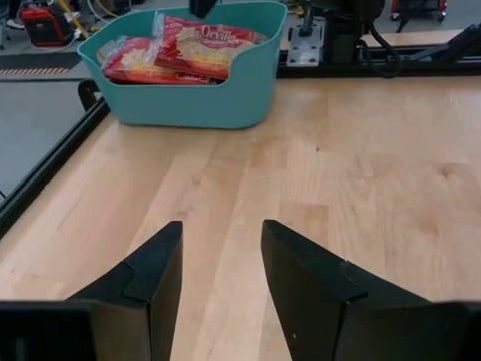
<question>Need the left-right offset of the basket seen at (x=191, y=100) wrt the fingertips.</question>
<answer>Estimate: 0.6 in to the left.</answer>
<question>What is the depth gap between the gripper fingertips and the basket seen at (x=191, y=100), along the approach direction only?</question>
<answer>13.3 in forward.</answer>
